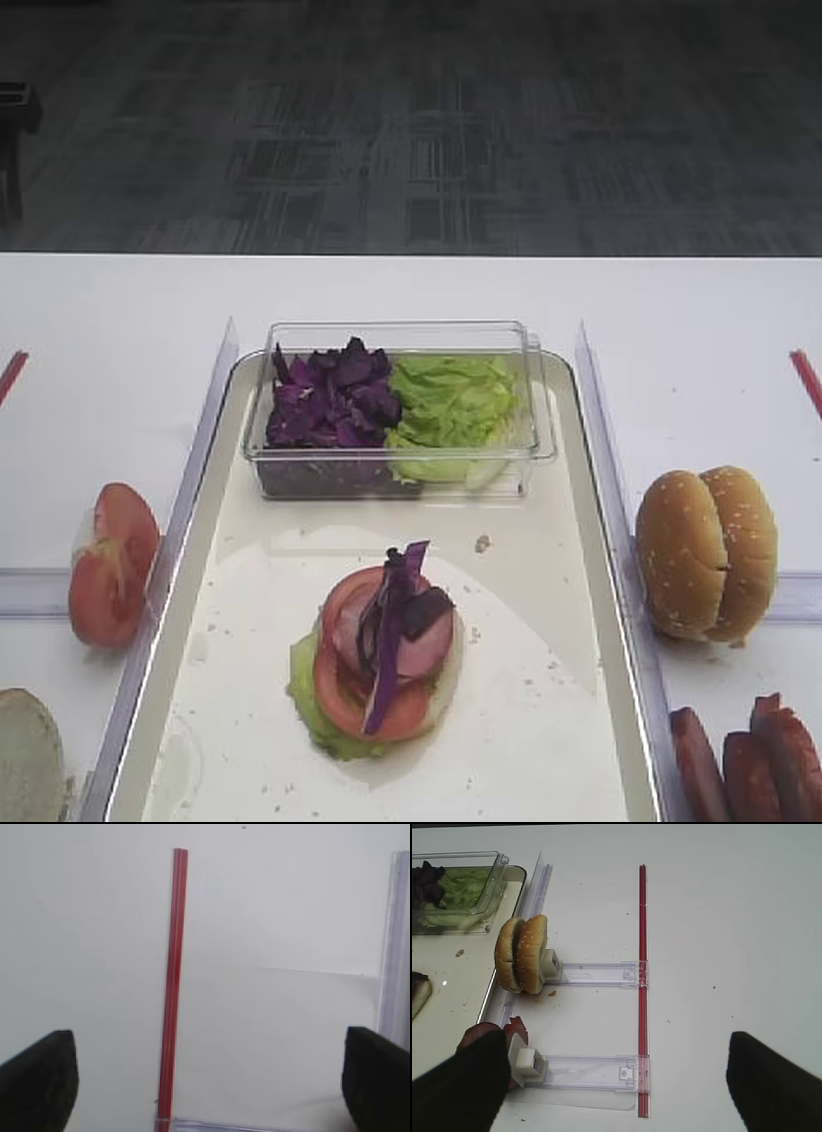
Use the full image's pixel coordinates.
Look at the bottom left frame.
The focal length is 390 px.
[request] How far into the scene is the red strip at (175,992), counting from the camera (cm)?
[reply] 30.3 cm
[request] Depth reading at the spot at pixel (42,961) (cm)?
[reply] 30.6 cm
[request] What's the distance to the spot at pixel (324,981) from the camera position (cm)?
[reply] 29.5 cm
